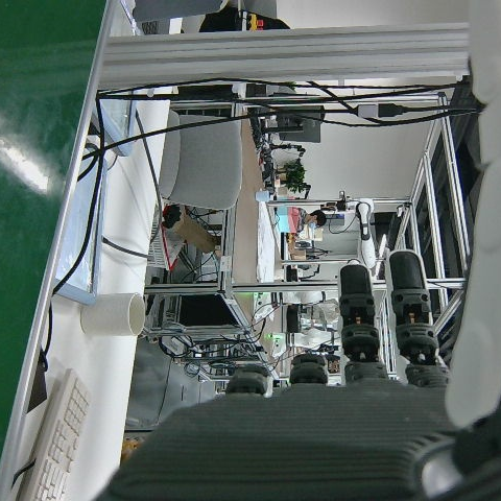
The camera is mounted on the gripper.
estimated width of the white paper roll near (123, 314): 3.0 in
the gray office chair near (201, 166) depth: 75.2 in
